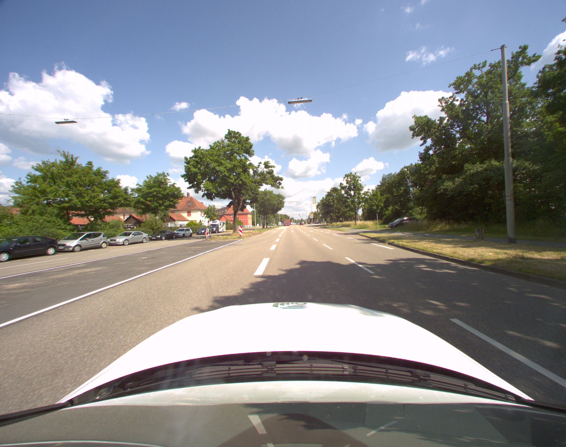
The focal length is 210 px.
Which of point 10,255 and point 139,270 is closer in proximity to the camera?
point 139,270

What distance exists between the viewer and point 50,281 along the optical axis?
625cm

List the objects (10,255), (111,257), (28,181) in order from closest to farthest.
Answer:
(111,257), (10,255), (28,181)

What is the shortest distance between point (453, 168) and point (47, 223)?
129ft

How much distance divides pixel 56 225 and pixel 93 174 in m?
6.15

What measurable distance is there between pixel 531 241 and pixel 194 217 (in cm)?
6291

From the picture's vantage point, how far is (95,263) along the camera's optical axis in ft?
31.4

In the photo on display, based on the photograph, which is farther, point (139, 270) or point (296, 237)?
point (296, 237)

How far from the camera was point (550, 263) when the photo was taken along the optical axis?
5944 mm

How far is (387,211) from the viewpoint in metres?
57.6

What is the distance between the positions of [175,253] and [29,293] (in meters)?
6.94

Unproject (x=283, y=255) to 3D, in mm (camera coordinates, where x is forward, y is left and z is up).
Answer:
(9715, 143, -1518)

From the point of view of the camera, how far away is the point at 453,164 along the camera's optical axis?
77.2 feet

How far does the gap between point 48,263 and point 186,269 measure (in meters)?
9.19

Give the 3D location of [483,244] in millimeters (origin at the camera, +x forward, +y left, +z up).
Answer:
(10195, -9474, -1081)

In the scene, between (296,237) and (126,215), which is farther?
(126,215)

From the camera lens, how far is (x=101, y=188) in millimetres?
22212

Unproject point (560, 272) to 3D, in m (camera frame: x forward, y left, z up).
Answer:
(5.14, -6.64, -1.19)

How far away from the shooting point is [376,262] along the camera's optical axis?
26.0ft

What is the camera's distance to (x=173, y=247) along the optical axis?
638 inches

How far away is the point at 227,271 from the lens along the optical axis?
6.76m

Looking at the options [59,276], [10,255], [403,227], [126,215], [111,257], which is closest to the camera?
[59,276]

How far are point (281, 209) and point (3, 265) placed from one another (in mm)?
59822
